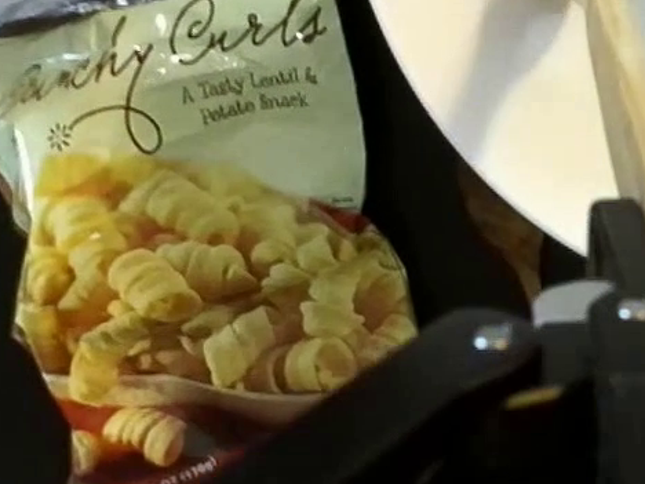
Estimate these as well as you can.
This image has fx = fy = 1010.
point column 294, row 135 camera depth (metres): 0.50
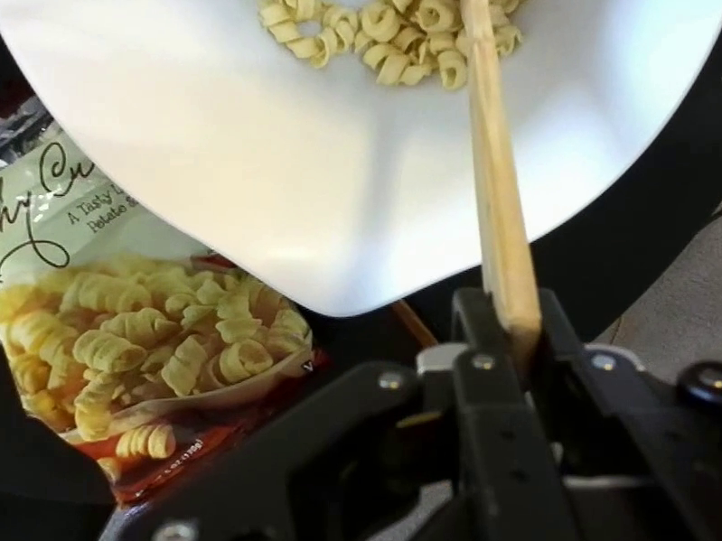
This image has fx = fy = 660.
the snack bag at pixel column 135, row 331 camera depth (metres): 0.46
